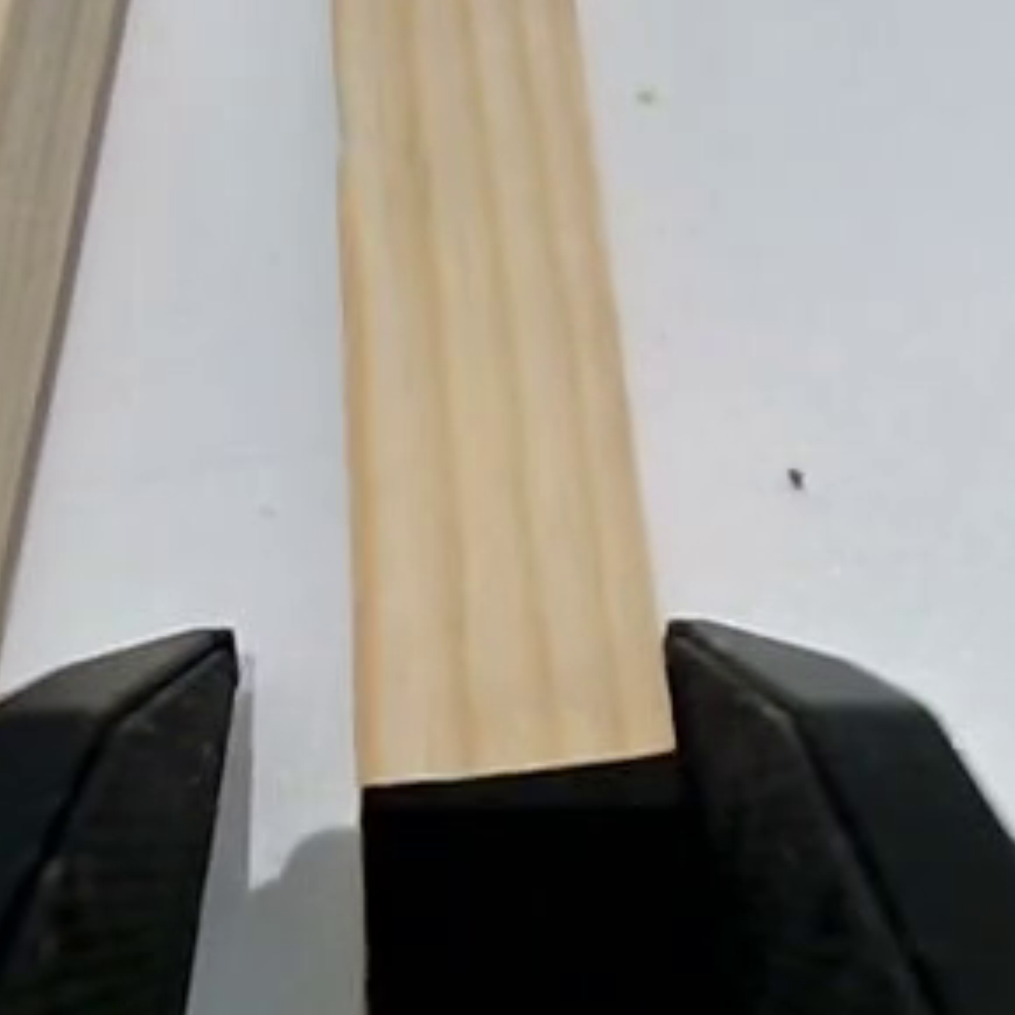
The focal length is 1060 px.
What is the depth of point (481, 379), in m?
0.095
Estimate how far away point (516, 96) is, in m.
0.104
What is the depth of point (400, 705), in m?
0.087
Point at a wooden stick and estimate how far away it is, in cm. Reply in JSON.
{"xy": [505, 610], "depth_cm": 8.8}
